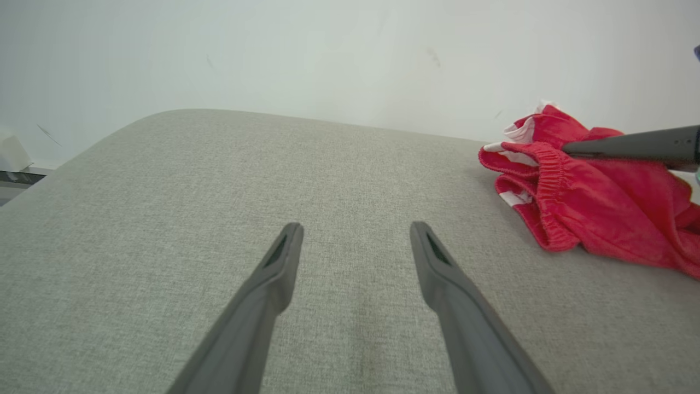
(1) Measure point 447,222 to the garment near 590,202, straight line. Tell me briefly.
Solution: The direct distance between point 447,222 and the garment near 590,202 works out to 10 cm.
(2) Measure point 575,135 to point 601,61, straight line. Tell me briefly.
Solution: The direct distance between point 575,135 and point 601,61 works out to 45 cm.
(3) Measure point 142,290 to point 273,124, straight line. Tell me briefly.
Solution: The direct distance between point 142,290 and point 273,124 works out to 26 cm.
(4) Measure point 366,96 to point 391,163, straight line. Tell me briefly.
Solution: The direct distance between point 366,96 and point 391,163 works out to 31 cm.
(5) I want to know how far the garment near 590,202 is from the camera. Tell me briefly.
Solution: The garment near 590,202 is at a depth of 19 cm.
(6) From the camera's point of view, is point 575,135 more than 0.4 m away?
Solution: No
